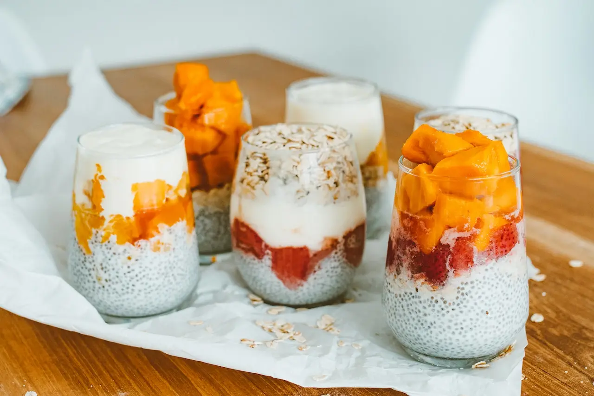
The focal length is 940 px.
How far is the glass of chia pudding at (455, 249) from the mango chunk at (432, 146)?
A: 5.6 cm
B: 3.4 cm
C: 9.4 cm
D: 2.0 cm
A: 5.6 cm
I'm checking: the glass of chia pudding at (455, 249) further than 120 cm from the camera?
A: Yes
B: No
B: No
At what distance from the camera does the mango chunk at (432, 146) appear?
A: 71.8 cm
B: 49.9 cm
B: 49.9 cm
Depth reading at point (307, 113)?
A: 103.3 cm
B: 66.0 cm
C: 42.2 cm
B: 66.0 cm
